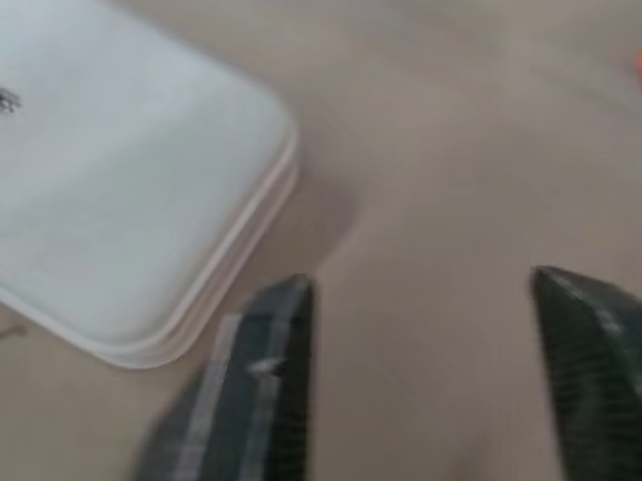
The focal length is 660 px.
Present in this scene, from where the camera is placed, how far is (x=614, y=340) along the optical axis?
0.231 ft

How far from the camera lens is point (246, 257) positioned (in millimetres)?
150

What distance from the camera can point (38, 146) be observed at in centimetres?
14.5

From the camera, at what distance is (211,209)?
13.8cm

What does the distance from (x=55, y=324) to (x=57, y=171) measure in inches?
1.37

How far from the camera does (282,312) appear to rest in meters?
0.081

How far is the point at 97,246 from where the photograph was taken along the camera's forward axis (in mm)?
133

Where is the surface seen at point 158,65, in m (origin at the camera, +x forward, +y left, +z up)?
(0.157, 0.039, 0.042)

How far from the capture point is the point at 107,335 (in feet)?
0.405

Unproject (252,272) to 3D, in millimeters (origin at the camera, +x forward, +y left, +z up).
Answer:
(152, 15, -7)

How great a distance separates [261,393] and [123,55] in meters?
0.116

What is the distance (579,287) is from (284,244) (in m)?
0.083

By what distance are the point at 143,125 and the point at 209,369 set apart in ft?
0.296

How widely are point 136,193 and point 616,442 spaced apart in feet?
0.342

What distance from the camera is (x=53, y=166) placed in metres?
0.142

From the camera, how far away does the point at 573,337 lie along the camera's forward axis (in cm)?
8.2

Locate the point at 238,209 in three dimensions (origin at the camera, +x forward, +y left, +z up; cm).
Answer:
(14.0, 1.7, 0.7)

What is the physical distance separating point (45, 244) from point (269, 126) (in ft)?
0.175
